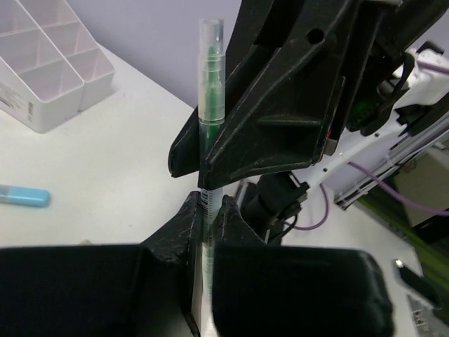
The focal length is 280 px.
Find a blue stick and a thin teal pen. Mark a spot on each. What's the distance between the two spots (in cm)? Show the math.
Blue stick: pixel (21, 196), depth: about 36.1 cm
Thin teal pen: pixel (211, 105), depth: about 10.0 cm
Difference in the image plane: about 27.0 cm
Depth difference = 36.1 - 10.0 = 26.1 cm
Straight-line distance = sqrt(difference in the image plane^2 + depth difference^2) = sqrt(27.0^2 + 26.1^2) = 37.6 cm
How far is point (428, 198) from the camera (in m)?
2.66
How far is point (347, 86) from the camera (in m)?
0.14
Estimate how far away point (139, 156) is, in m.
0.53
